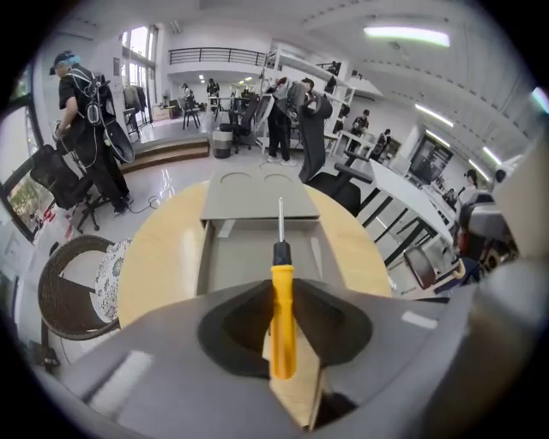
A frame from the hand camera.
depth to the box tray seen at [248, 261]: 22.5cm
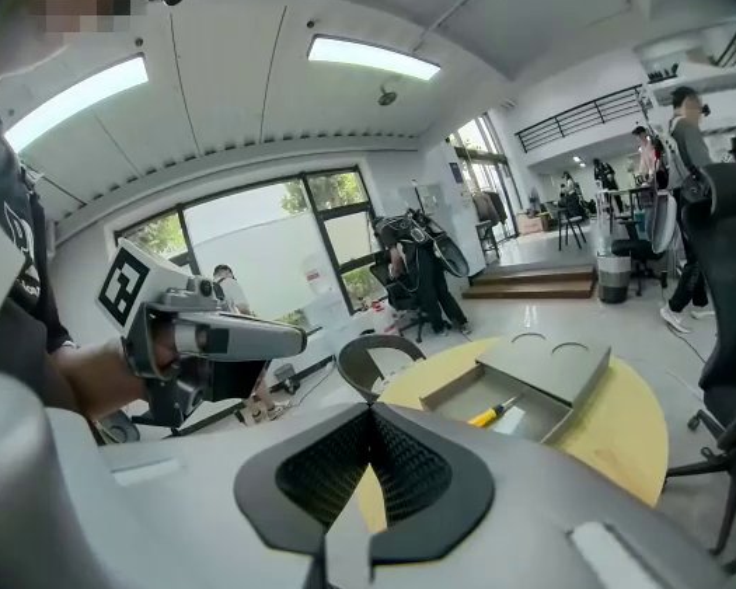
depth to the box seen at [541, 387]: 28.8cm
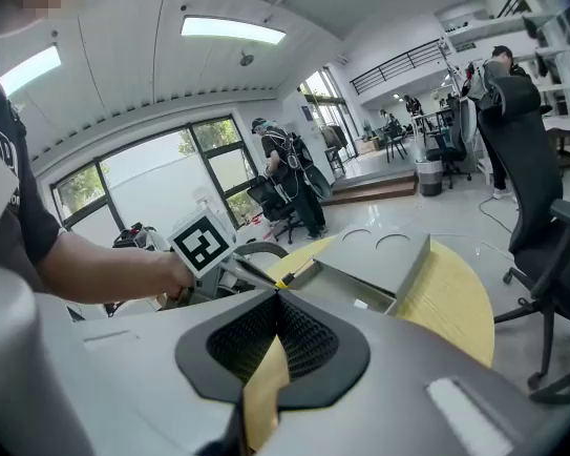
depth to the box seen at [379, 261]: 31.3cm
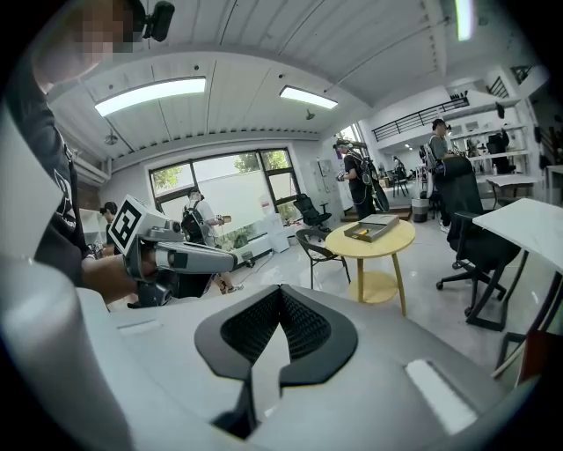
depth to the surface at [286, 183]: 375.0cm
